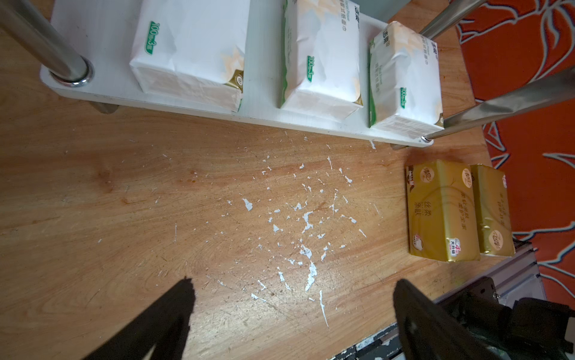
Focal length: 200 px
Query: Is the gripper currently to the right of the gold box at (440, 191), so that it must move left?
Result: no
Query: In the approach direction, what's the distance between the fingertips and the gold box at (440, 191)?
Result: 22.4 centimetres
